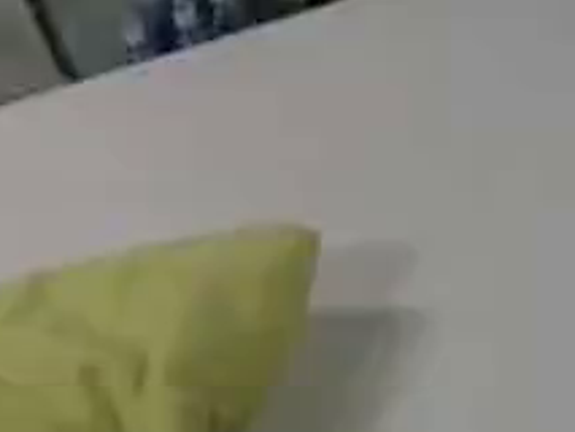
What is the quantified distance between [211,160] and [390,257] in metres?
0.121

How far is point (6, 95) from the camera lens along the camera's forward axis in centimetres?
202.4

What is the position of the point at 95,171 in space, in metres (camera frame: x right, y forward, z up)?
(-0.090, 0.415, 0.021)

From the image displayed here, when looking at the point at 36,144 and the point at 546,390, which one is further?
the point at 36,144

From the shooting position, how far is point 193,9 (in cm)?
128.3

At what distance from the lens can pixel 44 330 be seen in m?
0.277

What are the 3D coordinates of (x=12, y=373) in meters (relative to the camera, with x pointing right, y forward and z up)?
(-0.086, 0.269, -0.049)

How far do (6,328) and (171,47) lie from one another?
1.063 m

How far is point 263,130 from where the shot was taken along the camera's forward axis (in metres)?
0.393

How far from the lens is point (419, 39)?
416 millimetres

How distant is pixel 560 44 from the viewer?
369 millimetres

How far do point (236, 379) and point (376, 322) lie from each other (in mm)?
49

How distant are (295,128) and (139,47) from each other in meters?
0.961

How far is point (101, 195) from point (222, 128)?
0.205ft

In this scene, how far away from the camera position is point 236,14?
1240mm

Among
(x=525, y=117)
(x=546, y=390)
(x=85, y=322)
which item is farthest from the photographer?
(x=525, y=117)

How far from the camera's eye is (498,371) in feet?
0.774

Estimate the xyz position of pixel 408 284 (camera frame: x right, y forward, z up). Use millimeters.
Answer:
(35, 276, -21)

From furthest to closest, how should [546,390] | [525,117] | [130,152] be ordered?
[130,152] > [525,117] > [546,390]

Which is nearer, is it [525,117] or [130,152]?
[525,117]

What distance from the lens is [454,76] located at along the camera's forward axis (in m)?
0.376

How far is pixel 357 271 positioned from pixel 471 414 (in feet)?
0.243
